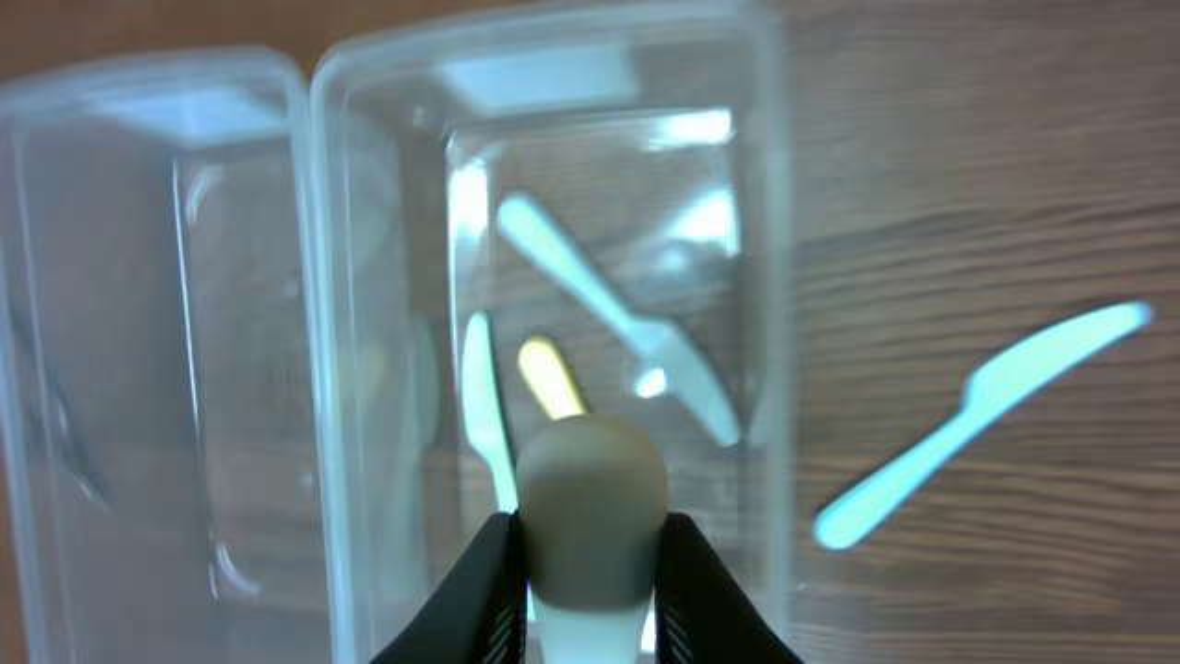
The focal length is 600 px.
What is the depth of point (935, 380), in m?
0.288
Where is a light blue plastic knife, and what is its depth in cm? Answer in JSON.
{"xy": [1018, 371], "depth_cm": 28.0}
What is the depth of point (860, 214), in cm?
29.0
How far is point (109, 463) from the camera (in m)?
0.413
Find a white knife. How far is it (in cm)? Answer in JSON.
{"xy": [653, 338], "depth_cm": 31.7}
